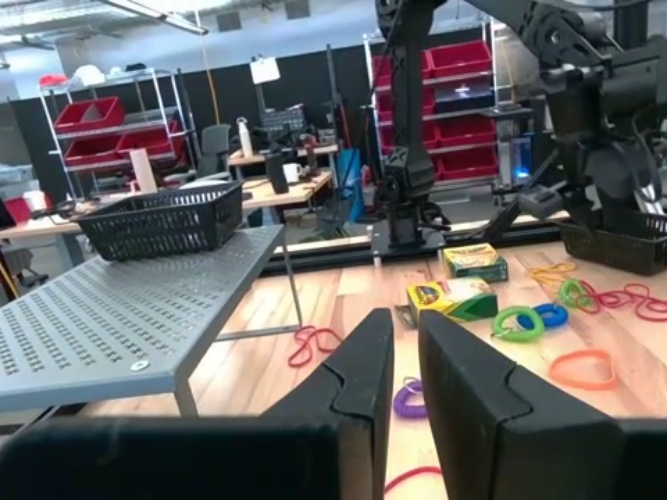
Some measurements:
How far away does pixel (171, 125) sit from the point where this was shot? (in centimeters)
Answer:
About 422.3 cm.
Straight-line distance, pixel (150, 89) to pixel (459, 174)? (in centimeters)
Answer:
About 295.3 cm.
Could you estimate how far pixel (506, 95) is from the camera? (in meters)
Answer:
About 3.607 m.
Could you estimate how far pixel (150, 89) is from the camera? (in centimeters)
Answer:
About 433.1 cm.
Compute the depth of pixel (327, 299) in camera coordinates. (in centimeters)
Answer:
About 66.3 cm.
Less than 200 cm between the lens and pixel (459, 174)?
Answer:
Nope.
